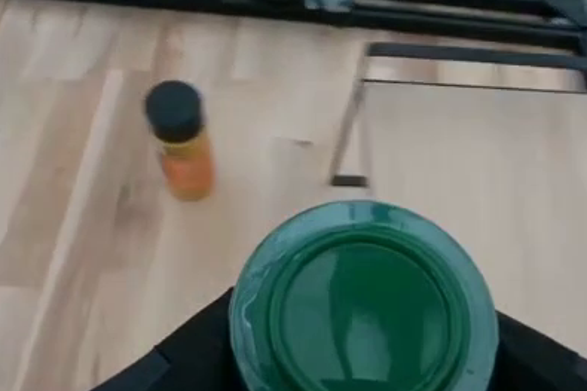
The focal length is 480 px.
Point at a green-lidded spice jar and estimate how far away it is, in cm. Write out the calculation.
Location: (363, 332)
Edges: (231, 334), (497, 334)
Span in pixels = 497 - 231 = 266 px
Real span ≈ 4.4 cm
Distance = focal length * real span / span in pixels = 480 * 4.4 / 266 = 7.9 cm
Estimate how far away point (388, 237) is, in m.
0.081
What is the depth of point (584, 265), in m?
0.291
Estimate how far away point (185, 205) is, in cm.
45.0
